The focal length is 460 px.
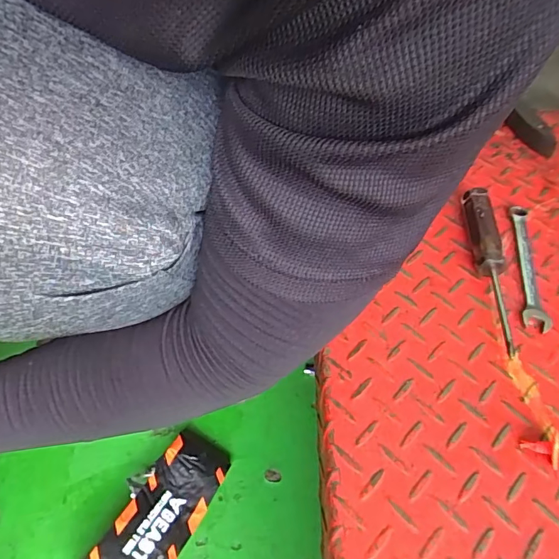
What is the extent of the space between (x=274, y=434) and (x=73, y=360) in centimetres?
25.0

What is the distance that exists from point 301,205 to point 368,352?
209 mm

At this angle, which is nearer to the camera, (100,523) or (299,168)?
(299,168)

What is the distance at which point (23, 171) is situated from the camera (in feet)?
0.526

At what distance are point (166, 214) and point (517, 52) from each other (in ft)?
0.476

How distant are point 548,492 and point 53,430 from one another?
333 mm

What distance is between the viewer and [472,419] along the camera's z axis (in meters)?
0.340

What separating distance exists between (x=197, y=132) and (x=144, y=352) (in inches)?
5.16

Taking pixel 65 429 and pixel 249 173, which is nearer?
pixel 249 173

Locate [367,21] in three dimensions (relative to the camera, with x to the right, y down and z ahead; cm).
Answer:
(2.6, -7.8, 13.8)

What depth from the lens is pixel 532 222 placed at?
488 millimetres

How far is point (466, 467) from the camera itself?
0.319m

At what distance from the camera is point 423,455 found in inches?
12.59

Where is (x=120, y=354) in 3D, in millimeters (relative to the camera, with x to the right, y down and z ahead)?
(-95, 45, 274)

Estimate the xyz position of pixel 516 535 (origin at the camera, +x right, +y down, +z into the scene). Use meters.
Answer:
(0.152, 0.164, 0.293)

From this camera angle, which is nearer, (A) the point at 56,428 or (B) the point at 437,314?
(A) the point at 56,428

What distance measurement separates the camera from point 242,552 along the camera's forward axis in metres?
0.404

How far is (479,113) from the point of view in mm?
152

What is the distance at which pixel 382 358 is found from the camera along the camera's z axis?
0.372 metres

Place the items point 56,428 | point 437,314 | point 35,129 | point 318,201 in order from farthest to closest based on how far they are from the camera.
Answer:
1. point 437,314
2. point 56,428
3. point 318,201
4. point 35,129

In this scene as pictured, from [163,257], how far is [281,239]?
0.188ft

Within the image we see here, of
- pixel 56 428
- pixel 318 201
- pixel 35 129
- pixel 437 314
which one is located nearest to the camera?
pixel 35 129

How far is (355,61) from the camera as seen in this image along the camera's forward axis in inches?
5.68
